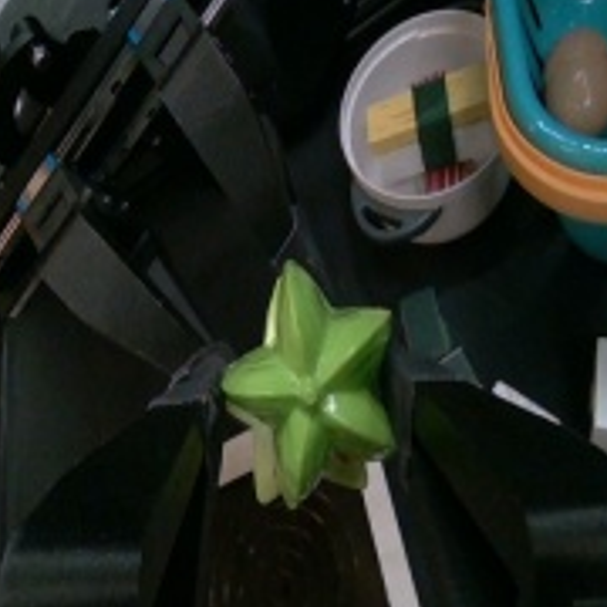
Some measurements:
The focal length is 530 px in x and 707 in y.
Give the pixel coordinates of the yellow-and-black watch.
Not visible
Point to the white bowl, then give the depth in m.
(389, 180), 0.337m
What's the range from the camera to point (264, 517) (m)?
Roughly 0.322m
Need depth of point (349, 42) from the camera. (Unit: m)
Roughly 0.434m
